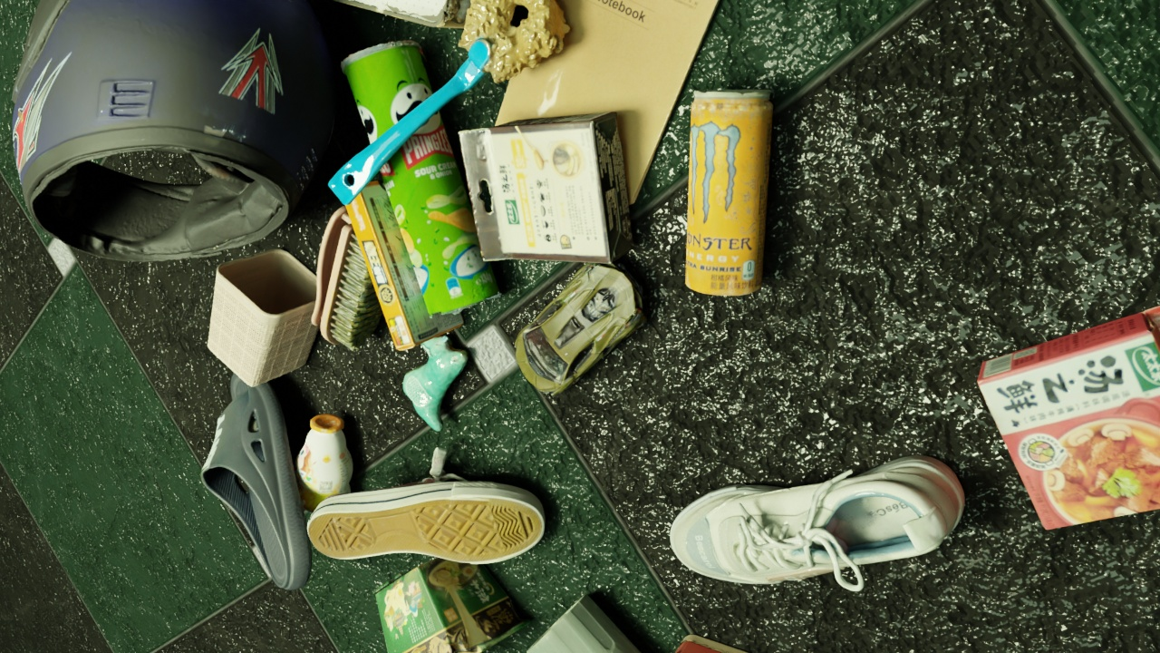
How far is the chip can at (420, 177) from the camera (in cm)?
74.2
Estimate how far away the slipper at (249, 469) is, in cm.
91.4
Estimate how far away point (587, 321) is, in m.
0.703
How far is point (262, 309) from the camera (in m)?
0.842
